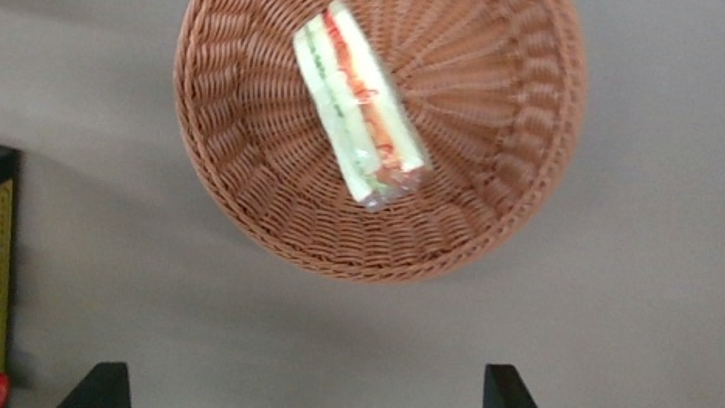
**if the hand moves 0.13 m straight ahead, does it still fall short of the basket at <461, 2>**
Yes

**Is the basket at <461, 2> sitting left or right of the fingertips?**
Right

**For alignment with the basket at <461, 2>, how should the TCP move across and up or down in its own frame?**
0.093 m right / 0.136 m up

